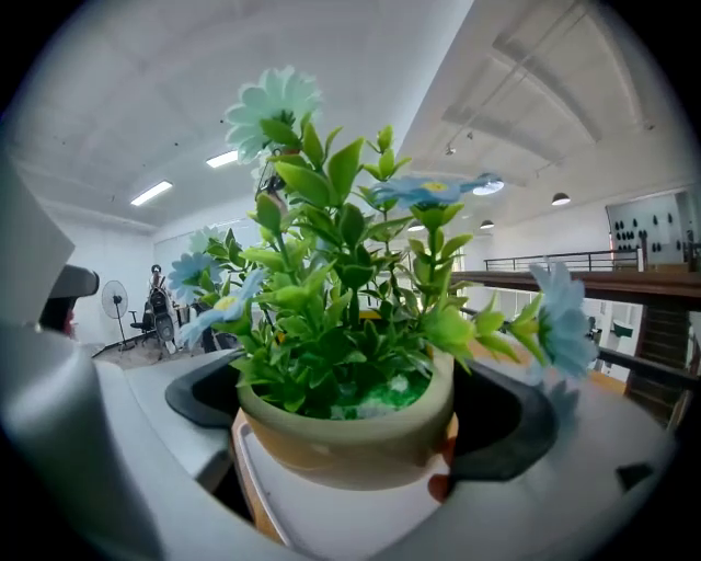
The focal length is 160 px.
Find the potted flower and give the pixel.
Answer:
(345, 330)

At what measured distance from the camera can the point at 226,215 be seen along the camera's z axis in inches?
113.82
